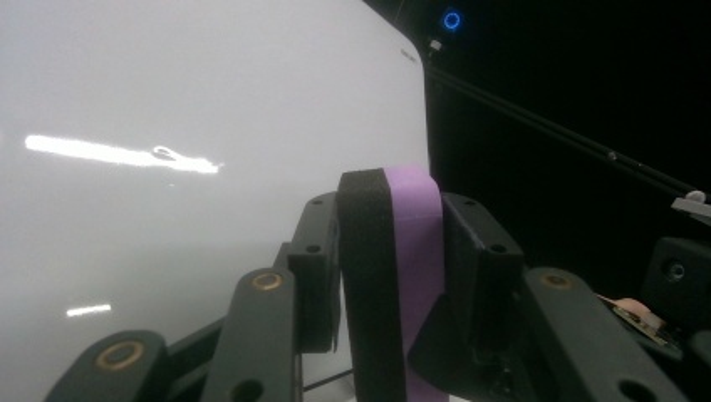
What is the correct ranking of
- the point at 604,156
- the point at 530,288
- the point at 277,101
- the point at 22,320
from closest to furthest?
the point at 530,288 → the point at 22,320 → the point at 277,101 → the point at 604,156

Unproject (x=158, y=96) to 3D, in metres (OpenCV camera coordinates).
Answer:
(-0.092, -0.049, 0.168)

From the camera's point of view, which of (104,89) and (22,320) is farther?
(104,89)

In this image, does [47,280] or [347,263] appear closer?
[347,263]

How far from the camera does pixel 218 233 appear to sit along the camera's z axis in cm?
18.3

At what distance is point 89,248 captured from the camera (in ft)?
0.461

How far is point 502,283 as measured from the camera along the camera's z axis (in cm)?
7.5

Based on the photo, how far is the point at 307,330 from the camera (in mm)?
77

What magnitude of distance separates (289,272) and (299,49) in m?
0.208

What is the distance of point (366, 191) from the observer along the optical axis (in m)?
0.094

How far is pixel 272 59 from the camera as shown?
22.5 cm

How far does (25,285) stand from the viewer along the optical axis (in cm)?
12.5

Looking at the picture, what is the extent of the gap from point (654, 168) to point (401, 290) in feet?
2.003

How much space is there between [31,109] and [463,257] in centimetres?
15.9

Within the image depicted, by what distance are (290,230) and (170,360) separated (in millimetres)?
159

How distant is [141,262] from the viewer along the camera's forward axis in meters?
0.154

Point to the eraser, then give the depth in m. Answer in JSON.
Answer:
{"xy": [416, 268], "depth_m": 0.094}

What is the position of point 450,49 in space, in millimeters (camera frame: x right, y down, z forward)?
(163, -262, 625)
